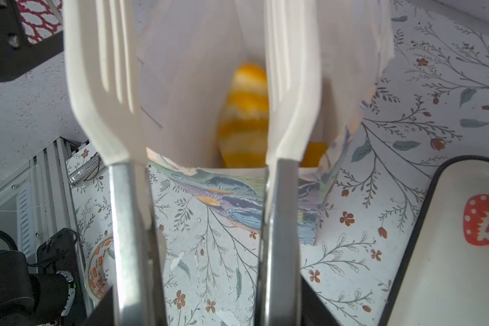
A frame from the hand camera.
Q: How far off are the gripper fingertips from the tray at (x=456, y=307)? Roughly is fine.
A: 13 inches.
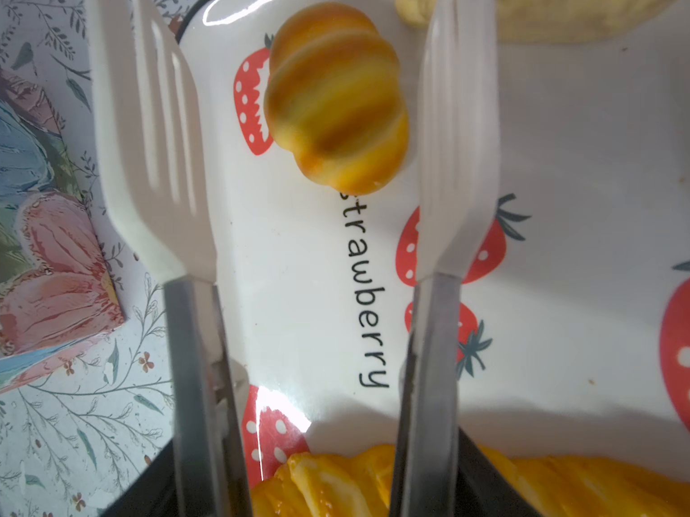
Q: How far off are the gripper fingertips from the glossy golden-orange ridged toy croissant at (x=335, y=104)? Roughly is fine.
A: 4 inches.
